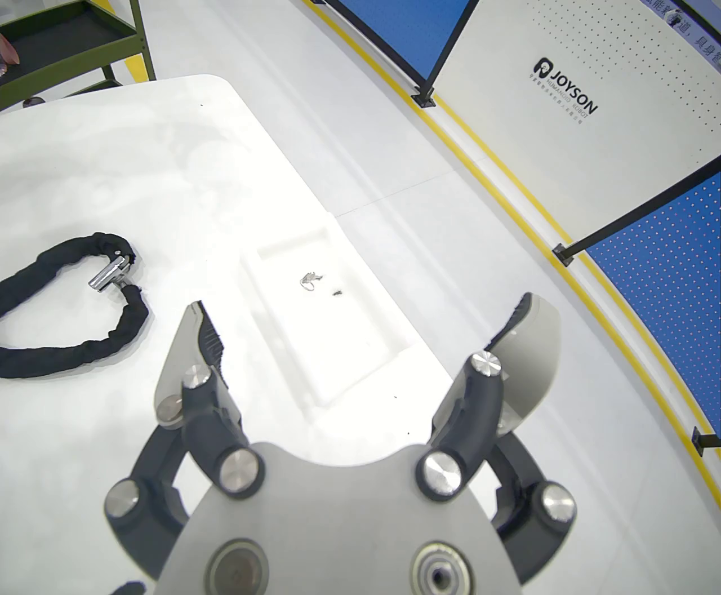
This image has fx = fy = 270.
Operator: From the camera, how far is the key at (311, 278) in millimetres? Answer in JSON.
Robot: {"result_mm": 431}
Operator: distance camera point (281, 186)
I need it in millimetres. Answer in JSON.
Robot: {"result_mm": 503}
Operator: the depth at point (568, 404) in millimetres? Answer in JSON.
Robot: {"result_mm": 1283}
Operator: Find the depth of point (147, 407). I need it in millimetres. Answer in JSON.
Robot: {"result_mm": 313}
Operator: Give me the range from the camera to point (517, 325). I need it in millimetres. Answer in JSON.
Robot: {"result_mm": 86}
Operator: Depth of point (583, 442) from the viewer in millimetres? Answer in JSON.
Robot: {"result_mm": 1220}
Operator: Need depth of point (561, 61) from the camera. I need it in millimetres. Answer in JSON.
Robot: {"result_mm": 1293}
